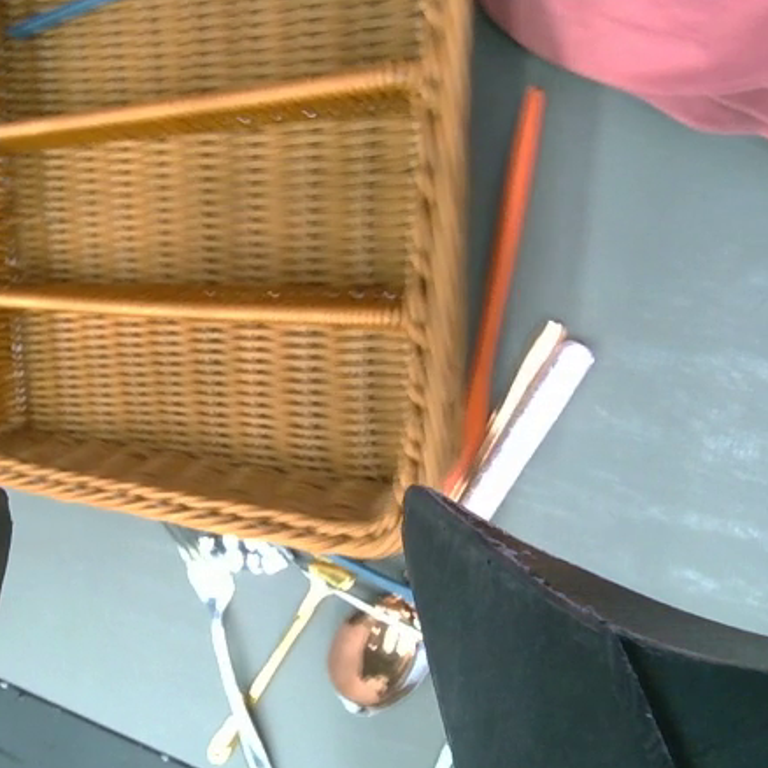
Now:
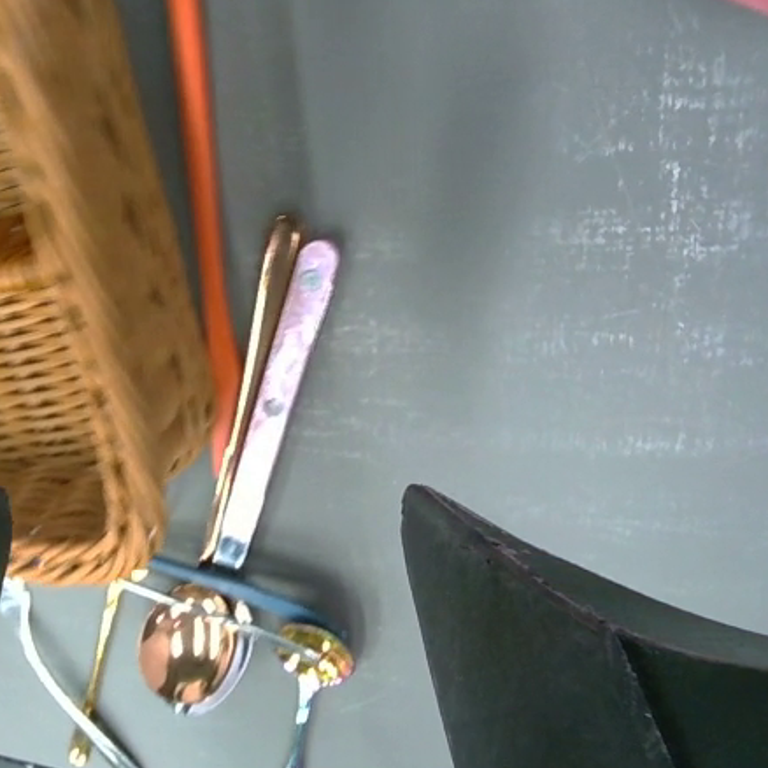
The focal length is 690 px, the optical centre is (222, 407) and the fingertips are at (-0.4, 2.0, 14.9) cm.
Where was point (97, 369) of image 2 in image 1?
[422, 391]
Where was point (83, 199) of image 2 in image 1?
[458, 281]
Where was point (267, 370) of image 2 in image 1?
[511, 433]
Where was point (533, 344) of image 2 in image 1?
[732, 450]
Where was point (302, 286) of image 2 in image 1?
[556, 375]
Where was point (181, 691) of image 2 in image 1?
[357, 693]
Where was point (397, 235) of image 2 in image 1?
[637, 352]
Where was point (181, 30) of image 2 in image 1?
[514, 191]
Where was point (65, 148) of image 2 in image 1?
[458, 247]
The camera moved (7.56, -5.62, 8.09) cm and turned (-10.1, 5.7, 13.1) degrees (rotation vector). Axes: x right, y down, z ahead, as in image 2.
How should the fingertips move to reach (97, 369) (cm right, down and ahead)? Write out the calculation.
Match in image 1: (422, 391)
Lens distortion: small
Without the rotation = (422, 391) rotated by (10.1, -5.7, -13.1) degrees = (331, 233)
Shift in x = 331 - 97 = 234 px
Pixels from centre = 331 - 222 = 109 px
Depth = (focal length × move right - pixels from centre × move ahead) / shift = (690 × 7.56 - 109 × 8.09) / 234 = (5216.4 - 881.81) / 234 = 4334.59 / 234 = 18.5 cm
Right of the camera = (x - centre x) × depth / focal length = (97 - 222) × 18.5 / 690 = -3.4 cm
Down from the camera = (y - centre y) × depth / focal length = (369 - 407) × 18.5 / 690 = -1.0 cm
From the fingertips = (right, down, depth) - fingertips = (-3.4, -1.0, 18.5) - (-0.4, 2.0, 14.9) = (-3.0, -3.0, 3.6) cm
Would closing now pinch that exact spot? no
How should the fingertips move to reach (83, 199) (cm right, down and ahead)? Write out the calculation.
Match in image 1: (458, 281)
Lens distortion: small
Without the rotation = (458, 281) rotated by (10.1, -5.7, -13.1) degrees = (345, 111)
Shift in x = 345 - 83 = 262 px
Pixels from centre = 345 - 222 = 123 px
Depth = (focal length × move right - pixels from centre × move ahead) / shift = (690 × 7.56 - 123 × 8.09) / 262 = (5216.4 - 995.07) / 262 = 4221.33 / 262 = 16.1 cm
Right of the camera = (x - centre x) × depth / focal length = (83 - 222) × 16.1 / 690 = -3.2 cm
Down from the camera = (y - centre y) × depth / focal length = (199 - 407) × 16.1 / 690 = -4.9 cm
From the fingertips = (right, down, depth) - fingertips = (-3.2, -4.9, 16.1) - (-0.4, 2.0, 14.9) = (-2.8, -6.9, 1.2) cm
Would closing now pinch that exact spot? no
